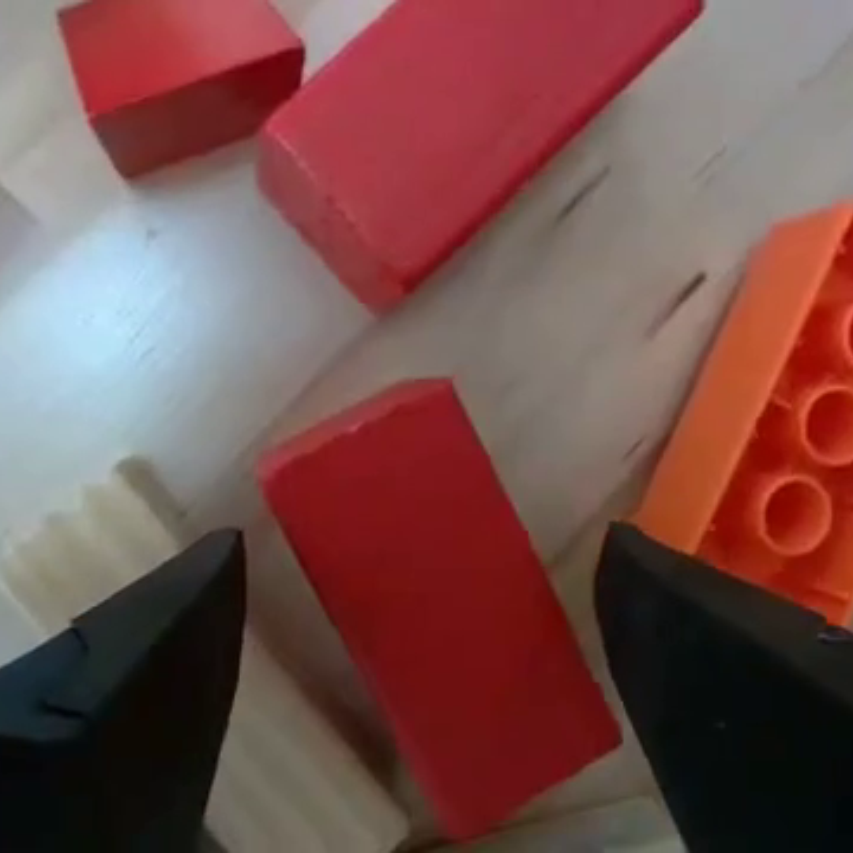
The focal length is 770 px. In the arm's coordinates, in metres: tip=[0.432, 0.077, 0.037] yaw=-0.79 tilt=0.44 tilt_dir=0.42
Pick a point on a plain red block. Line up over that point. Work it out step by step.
Plain red block: pixel (437, 591)
Spot straight below the gripper: (417, 567)
Error right in the picture ≈ 0.001 m
Error up in the picture ≈ -0.003 m
Picture right, in the arm's axes = (cos(yaw), sin(yaw)) = (cos(-0.79), sin(-0.79)) = (0.704, -0.710)
Picture up, in the arm's axes = (-sin(yaw), cos(yaw)) = (0.710, 0.704)
Move = error right · picture right + error up · picture up = 0.001 · (0.704, -0.710) + (-0.003) · (0.710, 0.704) = (-0.001, -0.003) m
New position = tip + move = (0.432, 0.077) + (-0.001, -0.003) = (0.431, 0.074) m
Length of the move = √((-0.001)² + (-0.003)²) = 0.003 m
Lined up to begin with (within 0.02 m)? 0.003 < 0.02, so yes
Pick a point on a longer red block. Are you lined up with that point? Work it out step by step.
Longer red block: pixel (470, 107)
Spot straight below the gripper: (417, 567)
Error right in the picture ≈ 0.005 m
Error up in the picture ≈ 0.062 m
Picture right, in the arm's axes = (cos(yaw), sin(yaw)) = (cos(-0.79), sin(-0.79)) = (0.704, -0.710)
Picture up, in the arm's axes = (-sin(yaw), cos(yaw)) = (0.710, 0.704)
Move = error right · picture right + error up · picture up = 0.005 · (0.704, -0.710) + 0.062 · (0.710, 0.704) = (0.048, 0.040) m
New position = tip + move = (0.432, 0.077) + (0.048, 0.040) = (0.480, 0.117) m
Length of the move = √(0.048² + 0.040²) = 0.062 m
Lined up (within 0.02 m)? 0.062 ≥ 0.02, so no
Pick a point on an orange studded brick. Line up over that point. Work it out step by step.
Orange studded brick: pixel (813, 406)
Spot straight below the gripper: (417, 567)
Error right in the picture ≈ 0.068 m
Error up in the picture ≈ 0.024 m
Picture right, in the arm's axes = (cos(yaw), sin(yaw)) = (cos(-0.79), sin(-0.79)) = (0.704, -0.710)
Picture up, in the arm's axes = (-sin(yaw), cos(yaw)) = (0.710, 0.704)
Move = error right · picture right + error up · picture up = 0.068 · (0.704, -0.710) + 0.024 · (0.710, 0.704) = (0.065, -0.031) m
New position = tip + move = (0.432, 0.077) + (0.065, -0.031) = (0.497, 0.046) m
Length of the move = √(0.065² + (-0.031)²) = 0.072 m
Lined up to begin with (within 0.02 m)? 0.072 ≥ 0.02, so no
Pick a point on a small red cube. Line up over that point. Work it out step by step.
Small red cube: pixel (174, 69)
Spot straight below the gripper: (417, 567)
Error right in the picture ≈ -0.034 m
Error up in the picture ≈ 0.071 m
Picture right, in the arm's axes = (cos(yaw), sin(yaw)) = (cos(-0.79), sin(-0.79)) = (0.704, -0.710)
Picture up, in the arm's axes = (-sin(yaw), cos(yaw)) = (0.710, 0.704)
Move = error right · picture right + error up · picture up = -0.034 · (0.704, -0.710) + 0.071 · (0.710, 0.704) = (0.026, 0.074) m
New position = tip + move = (0.432, 0.077) + (0.026, 0.074) = (0.458, 0.151) m
Length of the move = √(0.026² + 0.074²) = 0.078 m
Lined up to begin with (within 0.02 m)? 0.078 ≥ 0.02, so no
